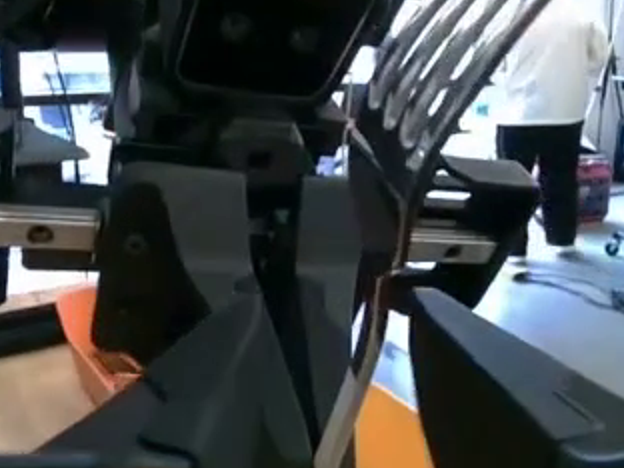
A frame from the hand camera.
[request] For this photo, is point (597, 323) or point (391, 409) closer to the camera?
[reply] point (391, 409)
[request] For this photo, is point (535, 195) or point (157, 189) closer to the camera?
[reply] point (157, 189)
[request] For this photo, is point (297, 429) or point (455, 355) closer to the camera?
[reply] point (455, 355)
